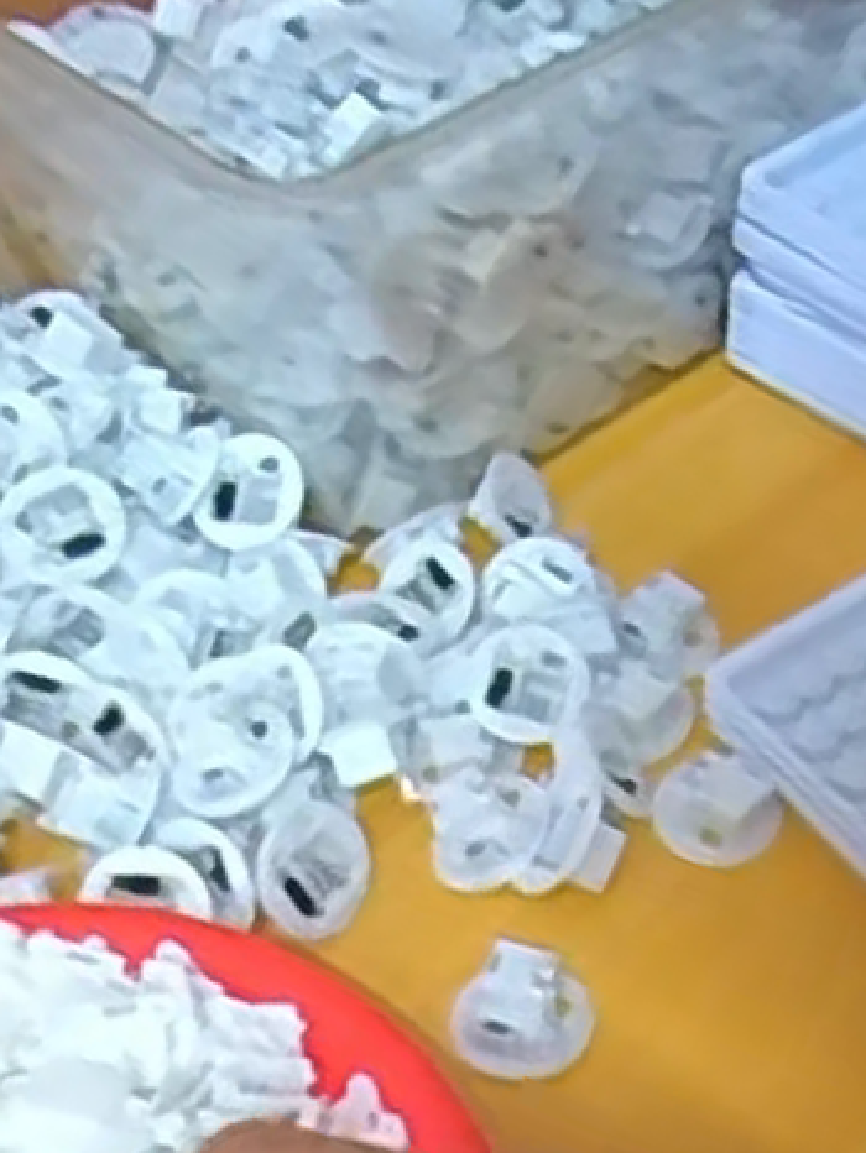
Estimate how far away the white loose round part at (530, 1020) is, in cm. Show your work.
Edges: (447, 1018), (596, 1018)
Real span ≈ 3.5 cm
Span in the image = 596 - 447 = 149 px
Focal length ≈ 1900 px
Distance = focal length × real span / span in the image = 1900 × 3.5 / 149 = 44.6 cm
